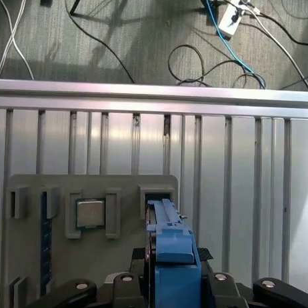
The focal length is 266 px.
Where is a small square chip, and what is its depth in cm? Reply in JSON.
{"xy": [91, 213], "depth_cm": 31.3}
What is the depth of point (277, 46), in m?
1.229
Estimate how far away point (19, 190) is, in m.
0.301
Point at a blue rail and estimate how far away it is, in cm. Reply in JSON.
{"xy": [173, 252], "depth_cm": 12.4}
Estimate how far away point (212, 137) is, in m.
0.344
